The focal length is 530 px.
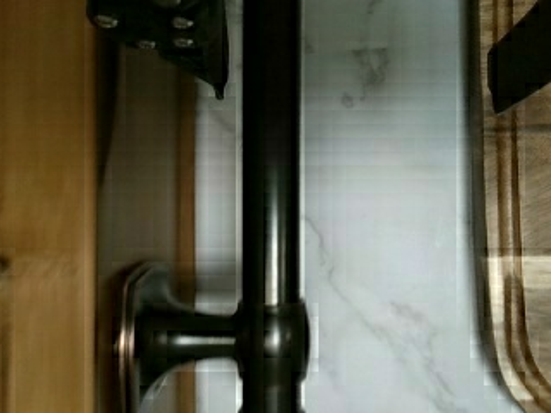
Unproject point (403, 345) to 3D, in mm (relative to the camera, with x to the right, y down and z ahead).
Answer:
(63, 68, 266)

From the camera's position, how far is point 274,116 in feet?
0.62

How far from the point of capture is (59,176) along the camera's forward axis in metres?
0.15

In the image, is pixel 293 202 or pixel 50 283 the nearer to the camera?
pixel 50 283

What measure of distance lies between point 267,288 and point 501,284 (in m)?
0.12

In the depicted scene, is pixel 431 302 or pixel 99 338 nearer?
pixel 99 338

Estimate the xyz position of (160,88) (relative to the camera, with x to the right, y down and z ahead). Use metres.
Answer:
(-0.047, -0.049, 0.217)

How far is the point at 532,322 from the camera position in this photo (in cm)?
24.7

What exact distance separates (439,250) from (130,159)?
16.0 centimetres

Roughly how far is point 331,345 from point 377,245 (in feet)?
0.18

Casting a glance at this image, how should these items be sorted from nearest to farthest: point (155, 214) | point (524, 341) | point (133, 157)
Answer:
point (133, 157) < point (155, 214) < point (524, 341)

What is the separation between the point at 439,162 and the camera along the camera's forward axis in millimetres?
264

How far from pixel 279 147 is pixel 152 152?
5.2 centimetres

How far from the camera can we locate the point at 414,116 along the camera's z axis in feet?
0.87

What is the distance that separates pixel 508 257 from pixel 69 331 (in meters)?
0.19

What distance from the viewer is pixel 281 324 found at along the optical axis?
186mm

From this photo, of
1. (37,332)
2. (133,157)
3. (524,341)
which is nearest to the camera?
(37,332)

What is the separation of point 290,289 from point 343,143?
0.10 m

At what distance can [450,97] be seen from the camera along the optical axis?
0.862 feet

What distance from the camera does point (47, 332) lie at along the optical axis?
14.6 cm

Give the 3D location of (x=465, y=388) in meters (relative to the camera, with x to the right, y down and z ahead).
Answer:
(0.092, 0.088, 0.263)

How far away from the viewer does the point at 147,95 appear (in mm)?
198

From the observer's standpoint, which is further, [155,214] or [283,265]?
[155,214]
